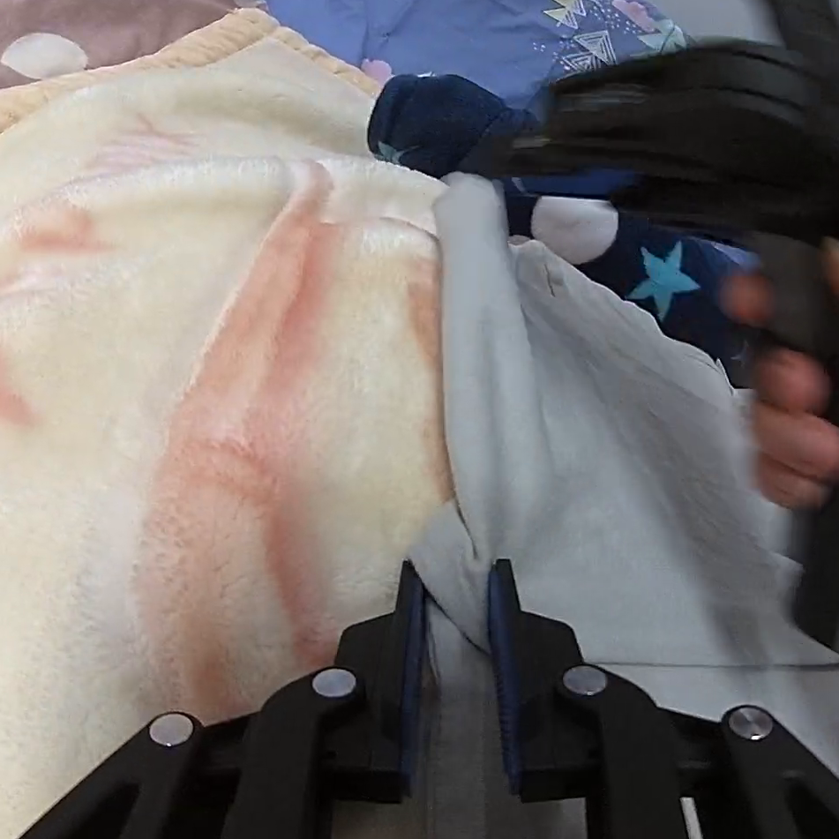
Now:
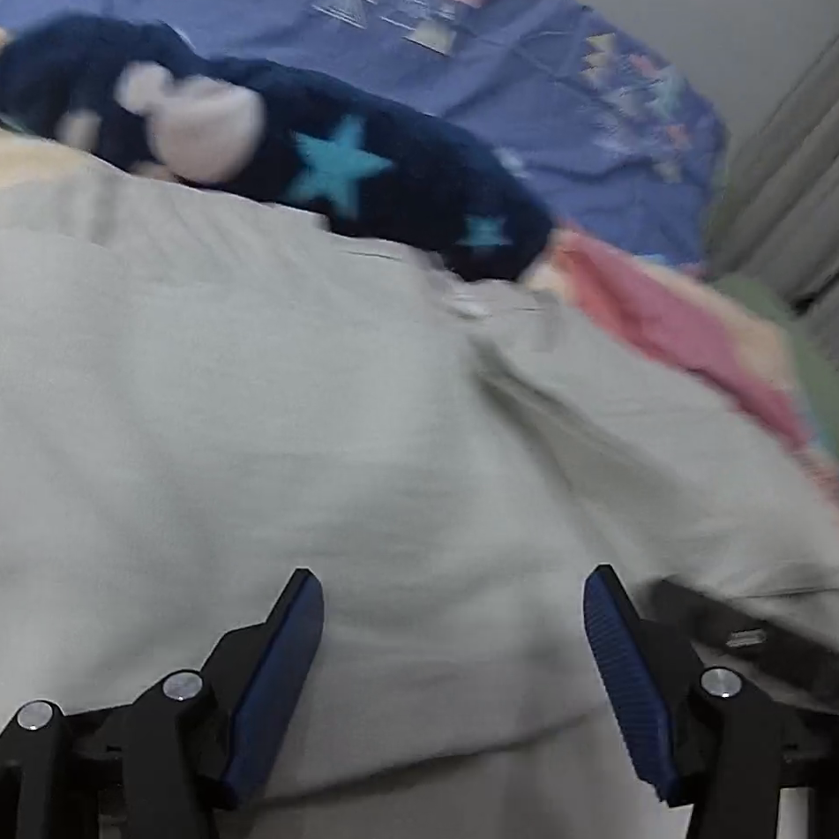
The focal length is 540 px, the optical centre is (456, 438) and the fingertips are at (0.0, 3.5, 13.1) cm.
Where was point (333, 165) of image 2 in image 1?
[660, 277]
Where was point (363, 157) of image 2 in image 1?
[682, 277]
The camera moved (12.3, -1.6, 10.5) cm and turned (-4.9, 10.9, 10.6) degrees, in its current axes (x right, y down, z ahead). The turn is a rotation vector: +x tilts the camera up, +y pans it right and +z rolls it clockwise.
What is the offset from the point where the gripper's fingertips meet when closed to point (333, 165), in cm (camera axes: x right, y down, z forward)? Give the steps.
Match in image 1: (660, 277)
Lens distortion: too large to triangulate
Estimated depth: about 26.8 cm
Right of the camera: about -6.8 cm
Down from the camera: about -15.2 cm
From the fingertips = (right, down, depth) - fingertips = (-6.8, -15.2, 26.8) - (0.0, 3.5, 13.1) = (-6.8, -18.7, 13.7) cm
Would closing now pinch that exact spot? no
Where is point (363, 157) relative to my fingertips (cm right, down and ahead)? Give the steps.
Match in image 1: (682, 277)
Lens distortion: too large to triangulate
Estimated depth: about 27.1 cm
Right of the camera: about -5.2 cm
Down from the camera: about -15.8 cm
From the fingertips = (right, down, depth) - fingertips = (-5.2, -15.8, 27.1) - (0.0, 3.5, 13.1) = (-5.2, -19.3, 14.0) cm
Would closing now pinch that exact spot? no
